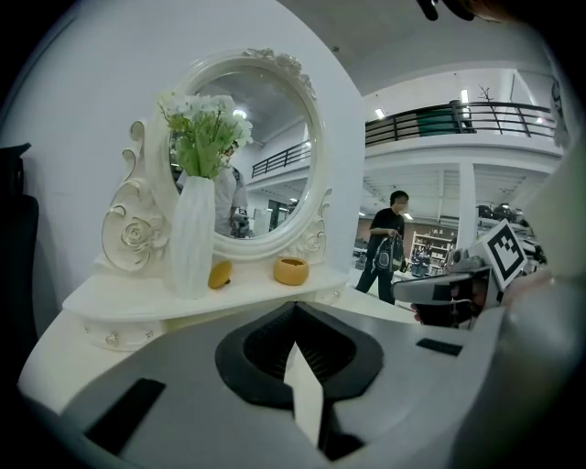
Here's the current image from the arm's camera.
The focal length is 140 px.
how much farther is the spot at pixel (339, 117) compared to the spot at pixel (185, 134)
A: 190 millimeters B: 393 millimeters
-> B
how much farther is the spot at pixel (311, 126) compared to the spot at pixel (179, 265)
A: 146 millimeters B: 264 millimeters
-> B
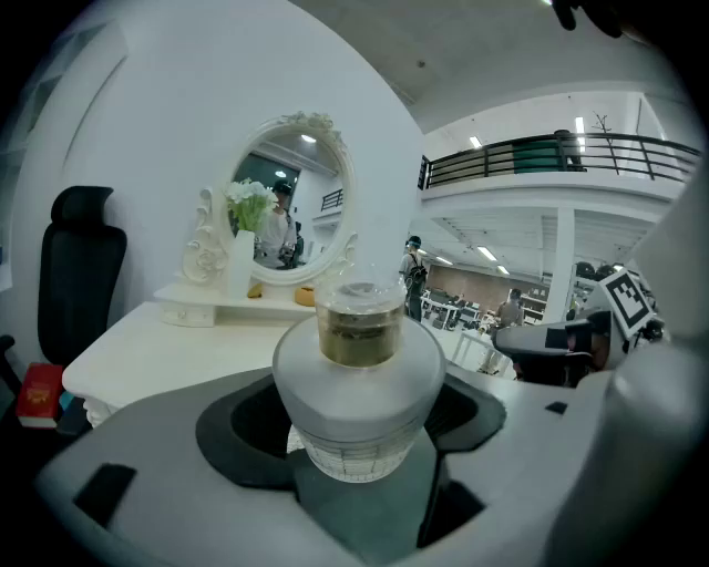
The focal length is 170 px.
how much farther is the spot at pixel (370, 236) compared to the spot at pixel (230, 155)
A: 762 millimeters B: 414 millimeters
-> B
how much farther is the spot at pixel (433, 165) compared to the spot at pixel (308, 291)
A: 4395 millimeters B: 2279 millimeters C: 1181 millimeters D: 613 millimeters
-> B
